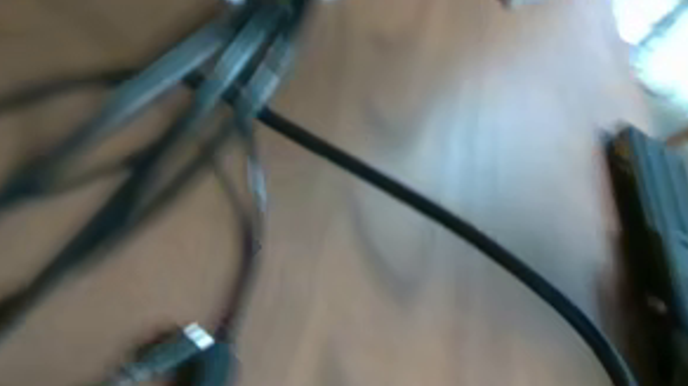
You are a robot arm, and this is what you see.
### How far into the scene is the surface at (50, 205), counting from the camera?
0.275m

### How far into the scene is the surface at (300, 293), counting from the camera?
0.320m

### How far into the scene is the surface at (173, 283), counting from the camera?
0.287m

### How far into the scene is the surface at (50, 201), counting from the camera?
0.276m

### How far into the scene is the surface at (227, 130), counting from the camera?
0.346m

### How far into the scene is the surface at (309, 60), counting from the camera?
0.411m

